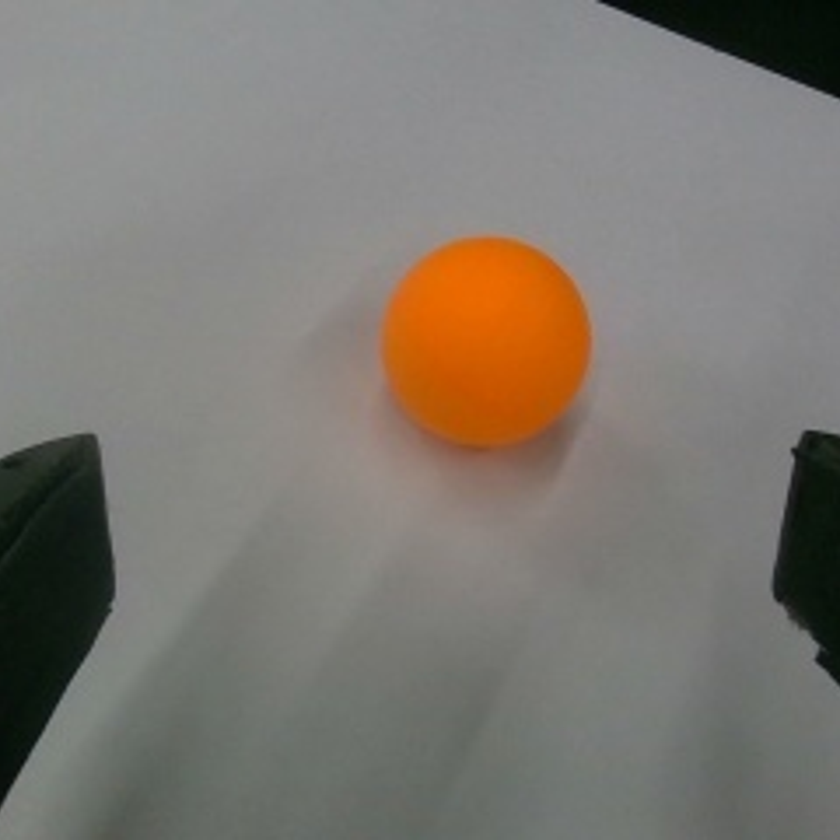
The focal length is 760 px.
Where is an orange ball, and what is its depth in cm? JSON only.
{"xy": [484, 341], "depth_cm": 13.2}
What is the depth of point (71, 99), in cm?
20.8
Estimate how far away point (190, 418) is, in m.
0.15
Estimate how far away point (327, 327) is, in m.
0.17
